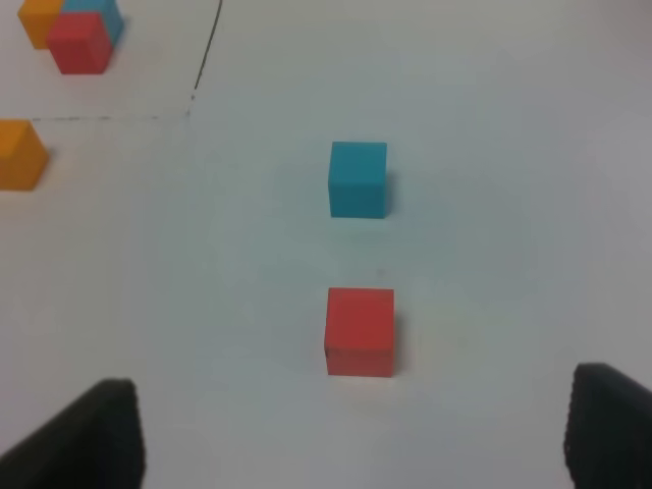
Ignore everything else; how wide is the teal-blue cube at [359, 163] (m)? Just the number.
0.039
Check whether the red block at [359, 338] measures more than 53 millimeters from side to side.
No.
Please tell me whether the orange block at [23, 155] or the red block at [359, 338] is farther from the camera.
orange block
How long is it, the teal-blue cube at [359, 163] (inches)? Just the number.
2.2
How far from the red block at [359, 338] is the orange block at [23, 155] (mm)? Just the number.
308
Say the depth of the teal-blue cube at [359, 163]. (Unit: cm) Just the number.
43.8
